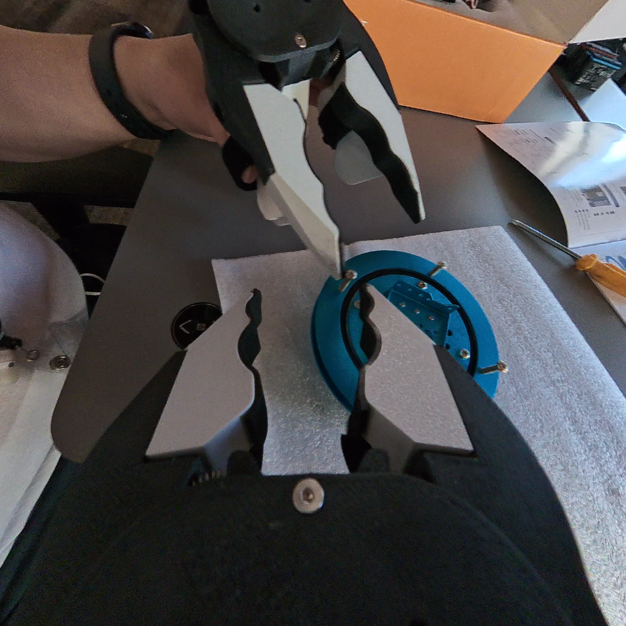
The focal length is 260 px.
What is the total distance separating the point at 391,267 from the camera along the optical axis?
0.595ft

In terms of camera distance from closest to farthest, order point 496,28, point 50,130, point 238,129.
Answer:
point 238,129, point 50,130, point 496,28

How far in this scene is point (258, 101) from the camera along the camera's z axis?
125 mm

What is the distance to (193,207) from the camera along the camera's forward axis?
8.21 inches

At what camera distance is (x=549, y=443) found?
7.12 inches

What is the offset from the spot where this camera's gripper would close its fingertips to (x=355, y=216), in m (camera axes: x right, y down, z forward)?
(0.040, -0.074, 0.086)

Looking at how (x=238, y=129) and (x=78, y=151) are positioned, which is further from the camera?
(x=78, y=151)

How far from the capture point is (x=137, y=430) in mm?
66

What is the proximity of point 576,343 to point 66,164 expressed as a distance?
54.9cm

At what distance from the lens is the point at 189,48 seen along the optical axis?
155mm

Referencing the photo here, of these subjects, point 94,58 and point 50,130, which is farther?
point 50,130

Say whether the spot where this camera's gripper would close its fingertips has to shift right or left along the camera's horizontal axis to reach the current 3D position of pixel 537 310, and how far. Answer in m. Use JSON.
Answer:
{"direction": "right", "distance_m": 0.199}

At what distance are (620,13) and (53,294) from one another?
59.4cm

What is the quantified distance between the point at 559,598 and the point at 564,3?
53.7 centimetres

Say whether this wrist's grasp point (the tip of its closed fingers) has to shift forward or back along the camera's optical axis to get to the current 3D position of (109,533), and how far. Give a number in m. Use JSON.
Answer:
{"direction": "back", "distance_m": 0.105}

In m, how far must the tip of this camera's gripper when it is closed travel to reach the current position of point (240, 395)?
0.088

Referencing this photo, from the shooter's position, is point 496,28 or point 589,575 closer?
point 589,575

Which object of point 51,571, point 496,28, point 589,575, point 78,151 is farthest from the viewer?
point 496,28

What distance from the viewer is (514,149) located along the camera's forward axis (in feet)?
1.071

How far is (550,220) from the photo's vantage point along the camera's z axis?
11.57 inches

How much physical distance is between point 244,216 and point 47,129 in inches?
6.25

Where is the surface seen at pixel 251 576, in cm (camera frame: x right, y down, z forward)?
(-1.0, 4.1, 4.1)

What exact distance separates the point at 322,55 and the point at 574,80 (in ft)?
2.160

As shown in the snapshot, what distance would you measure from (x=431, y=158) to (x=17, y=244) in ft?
1.263

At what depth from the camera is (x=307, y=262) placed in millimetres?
204

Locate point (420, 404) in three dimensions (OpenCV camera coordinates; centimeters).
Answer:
(3.0, 2.5, 7.2)

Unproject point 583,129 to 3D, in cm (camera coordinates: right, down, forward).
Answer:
(39.3, -26.6, 38.1)
